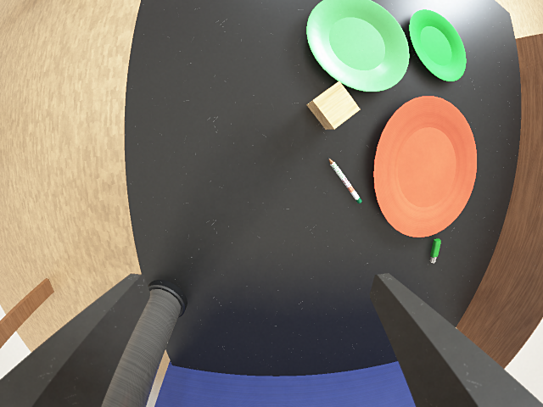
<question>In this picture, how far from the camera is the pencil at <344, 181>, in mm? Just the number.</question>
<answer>333</answer>
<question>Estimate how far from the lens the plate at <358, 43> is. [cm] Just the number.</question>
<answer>27.1</answer>
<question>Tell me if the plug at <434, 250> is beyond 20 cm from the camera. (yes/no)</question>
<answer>yes</answer>
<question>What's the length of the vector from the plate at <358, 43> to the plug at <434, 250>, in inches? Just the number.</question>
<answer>16.0</answer>
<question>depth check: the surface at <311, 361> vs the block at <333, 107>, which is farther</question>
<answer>surface at <311, 361></answer>
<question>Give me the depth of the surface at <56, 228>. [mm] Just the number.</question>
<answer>1062</answer>
